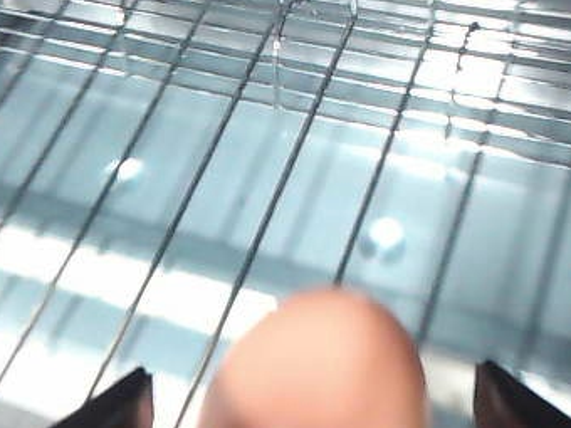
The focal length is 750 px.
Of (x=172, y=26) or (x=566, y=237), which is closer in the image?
(x=566, y=237)

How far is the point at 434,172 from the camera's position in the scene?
0.909 ft

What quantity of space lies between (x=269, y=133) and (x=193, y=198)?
0.131 feet

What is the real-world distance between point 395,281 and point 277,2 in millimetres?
118

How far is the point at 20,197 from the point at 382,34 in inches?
5.88

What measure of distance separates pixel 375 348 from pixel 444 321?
11.2 cm

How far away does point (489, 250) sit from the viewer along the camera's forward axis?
0.258 meters

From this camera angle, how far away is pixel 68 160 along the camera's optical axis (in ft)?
0.997

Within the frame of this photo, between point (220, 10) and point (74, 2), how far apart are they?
0.062 meters

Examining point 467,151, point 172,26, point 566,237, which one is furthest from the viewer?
point 172,26

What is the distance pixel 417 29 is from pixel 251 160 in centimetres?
8.0

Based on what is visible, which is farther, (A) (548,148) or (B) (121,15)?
(B) (121,15)

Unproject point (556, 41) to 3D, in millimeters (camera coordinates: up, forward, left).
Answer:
(64, 277, -100)

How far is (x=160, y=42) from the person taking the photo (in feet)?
1.031

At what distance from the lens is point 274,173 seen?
289mm

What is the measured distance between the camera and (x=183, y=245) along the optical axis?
27.9 cm

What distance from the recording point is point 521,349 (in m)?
0.239

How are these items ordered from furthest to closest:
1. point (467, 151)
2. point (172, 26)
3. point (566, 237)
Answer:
point (172, 26) → point (467, 151) → point (566, 237)

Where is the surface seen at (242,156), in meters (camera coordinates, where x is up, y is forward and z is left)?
(0.022, 0.295, 0.017)

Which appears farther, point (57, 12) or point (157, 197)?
point (57, 12)

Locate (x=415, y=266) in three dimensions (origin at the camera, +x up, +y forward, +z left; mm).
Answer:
(-18, 260, -45)

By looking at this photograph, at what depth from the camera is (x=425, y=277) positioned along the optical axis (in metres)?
0.258

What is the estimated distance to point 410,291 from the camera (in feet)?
0.840
